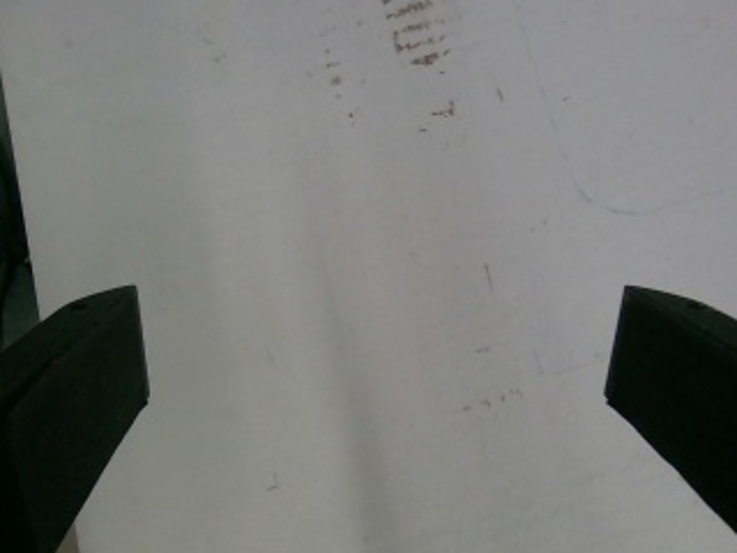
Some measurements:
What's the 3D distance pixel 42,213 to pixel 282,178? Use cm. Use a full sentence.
The estimated distance from pixel 282,178 to pixel 42,213 is 13.0 cm.
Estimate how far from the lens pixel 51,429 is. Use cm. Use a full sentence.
The picture puts pixel 51,429 at a depth of 6.4 cm.
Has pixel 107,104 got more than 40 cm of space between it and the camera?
No.
